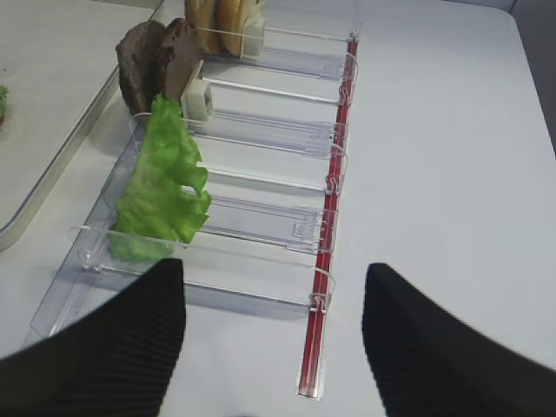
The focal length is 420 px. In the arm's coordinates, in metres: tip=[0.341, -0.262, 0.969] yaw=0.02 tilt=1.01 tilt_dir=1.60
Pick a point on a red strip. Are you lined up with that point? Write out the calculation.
Red strip: pixel (328, 218)
Going straight down, the gripper lands at: (284, 401)
Offset right in the picture ≈ 0.038 m
Offset up in the picture ≈ 0.135 m
Picture right, in the arm's axes = (cos(yaw), sin(yaw)) = (cos(0.02), sin(0.02)) = (1.000, 0.020)
Picture up, in the arm's axes = (-sin(yaw), cos(yaw)) = (-0.020, 1.000)
Move = offset right × picture right + offset up × picture up = 0.038 × (1.000, 0.020) + 0.135 × (-0.020, 1.000) = (0.035, 0.136) m
Target = tip + move = (0.341, -0.262) + (0.035, 0.136) = (0.376, -0.126) m
Length of the move = √(0.035² + 0.136²) = 0.140 m
Lined up (within 0.02 m)? 0.140 ≥ 0.02, so no
